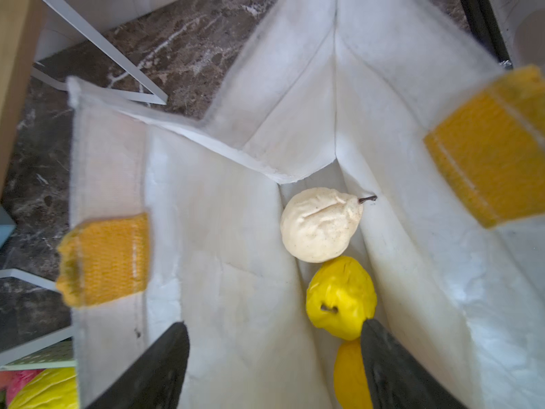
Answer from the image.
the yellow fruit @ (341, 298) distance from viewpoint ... 8.1 inches
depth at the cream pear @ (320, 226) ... 8.3 inches
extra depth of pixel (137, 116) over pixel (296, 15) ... 1.2 inches
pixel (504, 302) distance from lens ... 3.1 inches
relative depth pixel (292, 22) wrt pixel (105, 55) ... -10.8 inches
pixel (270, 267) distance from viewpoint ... 9.3 inches
